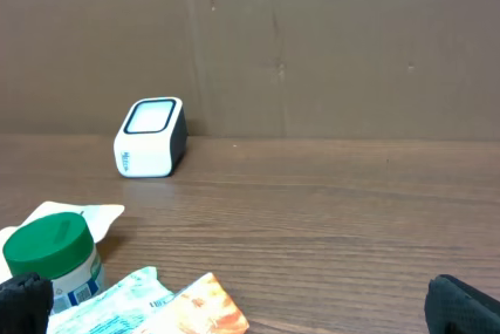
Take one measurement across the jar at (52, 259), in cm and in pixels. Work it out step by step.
True size ≈ 8.1 cm
Edge pixels: (36, 219), (72, 305)
Size in the image = √((72 - 36)² + (305 - 219)²) = 93 px
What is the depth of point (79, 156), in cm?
69.1
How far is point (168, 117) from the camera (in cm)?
58.8
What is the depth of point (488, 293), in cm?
31.0
